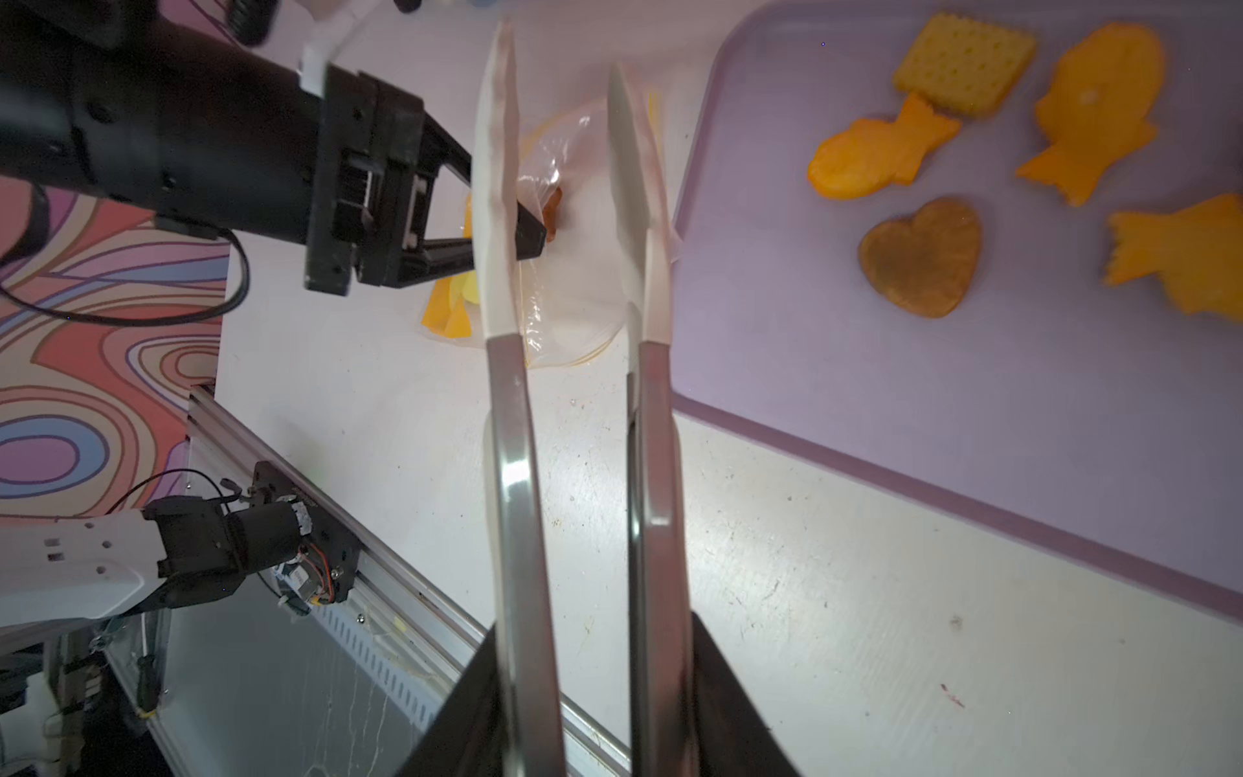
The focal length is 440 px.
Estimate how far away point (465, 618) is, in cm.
38.1
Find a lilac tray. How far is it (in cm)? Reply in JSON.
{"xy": [1051, 411], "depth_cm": 20.4}
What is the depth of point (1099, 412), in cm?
19.7
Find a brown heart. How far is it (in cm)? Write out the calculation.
Location: (921, 252)
Edge pixels: (909, 218), (950, 312)
Size in the image = sqrt((950 - 909)^2 + (312 - 218)^2) = 103 px
True size: about 4.9 cm
Depth = focal length * true size / size in the image = 440 * 4.9 / 103 = 20.9 cm
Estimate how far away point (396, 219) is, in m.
0.18
